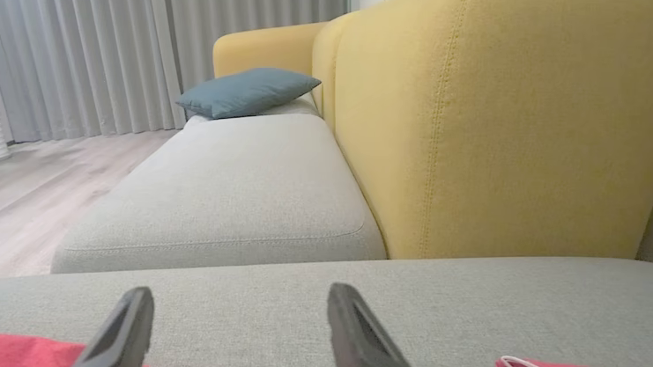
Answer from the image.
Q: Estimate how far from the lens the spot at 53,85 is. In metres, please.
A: 3.580 metres
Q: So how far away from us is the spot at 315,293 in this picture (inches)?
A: 16.4 inches
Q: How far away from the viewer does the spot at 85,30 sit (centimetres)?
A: 350.0 centimetres
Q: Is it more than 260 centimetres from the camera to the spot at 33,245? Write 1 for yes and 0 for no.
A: 0
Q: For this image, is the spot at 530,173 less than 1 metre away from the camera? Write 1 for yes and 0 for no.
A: 1
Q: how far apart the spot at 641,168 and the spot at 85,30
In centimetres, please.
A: 392.8 centimetres
